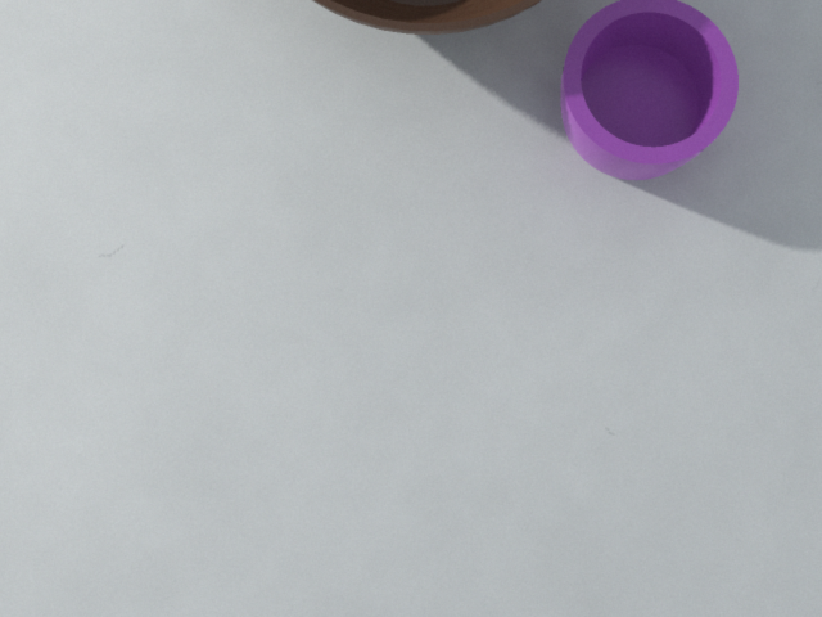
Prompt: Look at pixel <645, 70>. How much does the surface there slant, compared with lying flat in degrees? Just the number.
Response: 0

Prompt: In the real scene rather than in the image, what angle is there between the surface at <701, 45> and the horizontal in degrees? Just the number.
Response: 86

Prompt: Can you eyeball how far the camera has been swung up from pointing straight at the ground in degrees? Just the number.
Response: 9

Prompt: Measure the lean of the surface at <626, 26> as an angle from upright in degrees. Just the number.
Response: 4

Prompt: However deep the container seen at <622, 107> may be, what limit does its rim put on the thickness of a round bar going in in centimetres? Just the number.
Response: 3.7

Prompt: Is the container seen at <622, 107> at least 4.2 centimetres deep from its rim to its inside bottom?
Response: no

